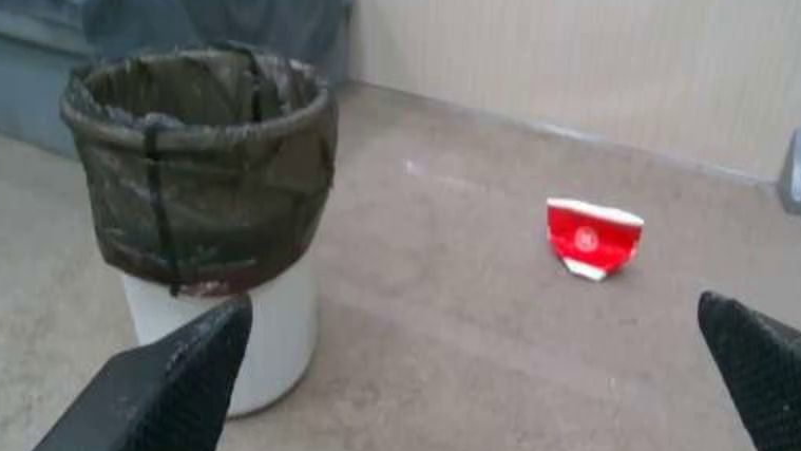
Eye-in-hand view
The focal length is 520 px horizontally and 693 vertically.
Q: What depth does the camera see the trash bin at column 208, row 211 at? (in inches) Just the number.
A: 15.9
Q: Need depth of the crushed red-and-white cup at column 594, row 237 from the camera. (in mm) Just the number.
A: 819
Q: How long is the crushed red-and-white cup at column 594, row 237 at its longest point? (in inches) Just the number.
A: 5.4
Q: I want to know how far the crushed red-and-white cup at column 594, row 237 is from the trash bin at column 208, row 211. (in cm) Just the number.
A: 60.1
